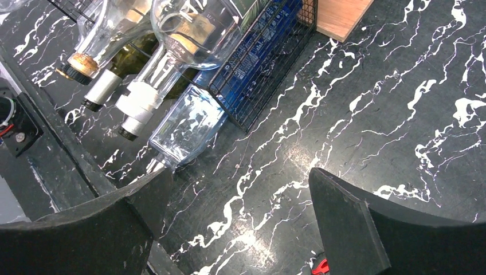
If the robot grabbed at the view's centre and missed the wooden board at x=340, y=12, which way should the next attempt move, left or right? right
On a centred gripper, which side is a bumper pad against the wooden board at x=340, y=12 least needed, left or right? left
